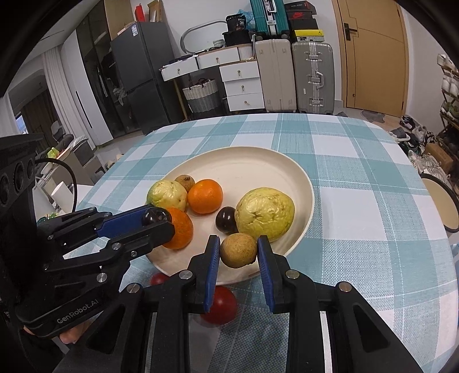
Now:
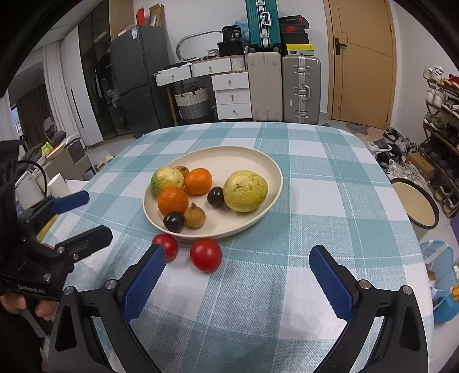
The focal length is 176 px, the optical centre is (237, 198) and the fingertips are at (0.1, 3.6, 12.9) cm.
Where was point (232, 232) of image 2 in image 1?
[249, 278]
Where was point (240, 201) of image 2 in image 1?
[259, 235]
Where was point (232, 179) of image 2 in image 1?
[247, 205]
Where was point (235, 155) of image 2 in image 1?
[250, 157]
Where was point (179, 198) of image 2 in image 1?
[179, 225]
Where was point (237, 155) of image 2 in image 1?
[253, 157]
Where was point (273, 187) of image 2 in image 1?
[301, 202]
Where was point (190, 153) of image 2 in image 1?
[196, 157]
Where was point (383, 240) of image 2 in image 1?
[423, 267]
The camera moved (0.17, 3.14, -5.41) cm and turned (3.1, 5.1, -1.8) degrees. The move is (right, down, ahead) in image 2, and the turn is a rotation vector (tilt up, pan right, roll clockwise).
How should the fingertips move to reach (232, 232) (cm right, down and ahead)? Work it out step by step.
Same point in image 1: (249, 278)
Lens distortion: small
Without the rotation = (249, 278) rotated by (-3.1, -5.1, 1.8) degrees = (231, 290)
Shift in y = 290 - 232 = 58 px
Pixels from centre = 290 - 198 = 92 px
Depth = (focal length * move down - pixels from centre * move ahead) / shift = (176 * 3.14 - 92 * (-5.41)) / 58 = (552.64 - (-497.72)) / 58 = 1050.36 / 58 = 18.1 cm
Right of the camera = (x - centre x) * depth / focal length = (232 - 237) * 18.1 / 176 = -0.5 cm
Down from the camera = (y - centre y) * depth / focal length = (232 - 198) * 18.1 / 176 = 3.5 cm
From the fingertips = (right, down, depth) - fingertips = (-0.5, 3.5, 18.1) - (0.1, 3.6, 12.9) = (-0.6, -0.1, 5.2) cm
Between the fingers? no
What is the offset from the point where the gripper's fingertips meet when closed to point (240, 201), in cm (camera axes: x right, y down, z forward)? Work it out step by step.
Same point in image 1: (259, 235)
Lens distortion: small
Without the rotation = (259, 235) rotated by (-3.1, -5.1, 1.8) degrees = (242, 245)
Shift in y = 245 - 201 = 44 px
Pixels from centre = 245 - 198 = 47 px
Depth = (focal length * move down - pixels from centre * move ahead) / shift = (176 * 3.14 - 47 * (-5.41)) / 44 = (552.64 - (-254.27)) / 44 = 806.91 / 44 = 18.3 cm
Right of the camera = (x - centre x) * depth / focal length = (240 - 237) * 18.3 / 176 = 0.3 cm
Down from the camera = (y - centre y) * depth / focal length = (201 - 198) * 18.3 / 176 = 0.3 cm
From the fingertips = (right, down, depth) - fingertips = (0.3, 0.3, 18.3) - (0.1, 3.6, 12.9) = (0.2, -3.3, 5.4) cm
Between the fingers? no
